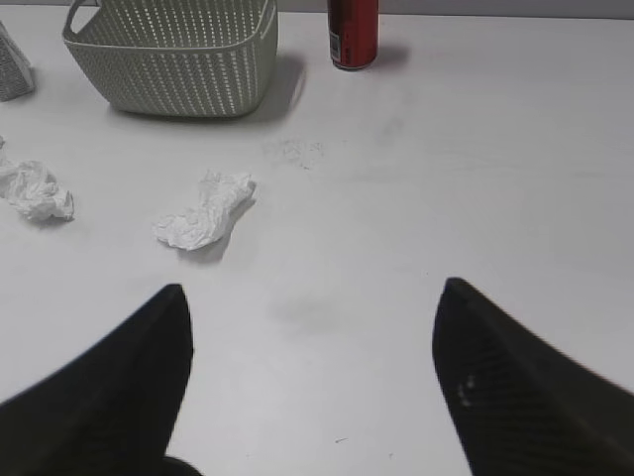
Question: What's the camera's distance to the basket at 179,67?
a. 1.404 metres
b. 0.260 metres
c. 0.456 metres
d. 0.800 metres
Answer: c. 0.456 metres

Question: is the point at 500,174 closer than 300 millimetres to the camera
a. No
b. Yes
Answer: a. No

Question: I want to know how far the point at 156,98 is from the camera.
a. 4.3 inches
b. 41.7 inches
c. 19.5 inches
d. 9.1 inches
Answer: c. 19.5 inches

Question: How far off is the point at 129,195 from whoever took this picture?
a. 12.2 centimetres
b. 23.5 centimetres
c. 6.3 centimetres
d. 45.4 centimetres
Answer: d. 45.4 centimetres

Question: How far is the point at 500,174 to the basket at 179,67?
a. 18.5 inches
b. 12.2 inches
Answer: b. 12.2 inches

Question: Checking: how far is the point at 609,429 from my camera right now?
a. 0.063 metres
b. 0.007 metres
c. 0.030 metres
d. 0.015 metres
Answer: a. 0.063 metres

